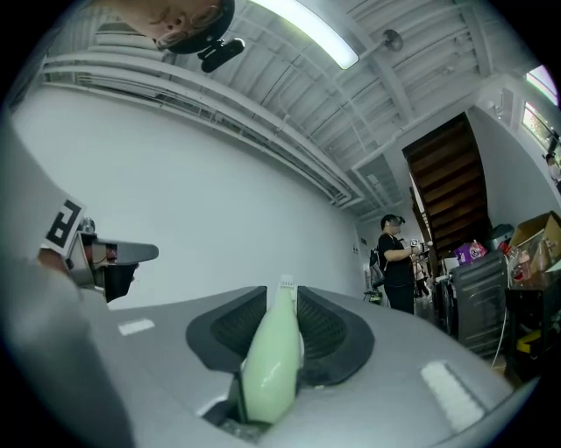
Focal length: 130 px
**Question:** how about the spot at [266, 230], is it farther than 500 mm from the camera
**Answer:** Yes

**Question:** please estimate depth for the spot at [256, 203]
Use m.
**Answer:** 1.222 m

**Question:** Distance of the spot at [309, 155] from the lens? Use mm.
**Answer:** 1498 mm

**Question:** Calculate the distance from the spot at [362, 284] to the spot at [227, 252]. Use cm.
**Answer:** 223.9 cm

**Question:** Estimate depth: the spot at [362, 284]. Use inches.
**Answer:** 76.7 in

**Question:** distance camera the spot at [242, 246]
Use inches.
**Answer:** 38.4 in

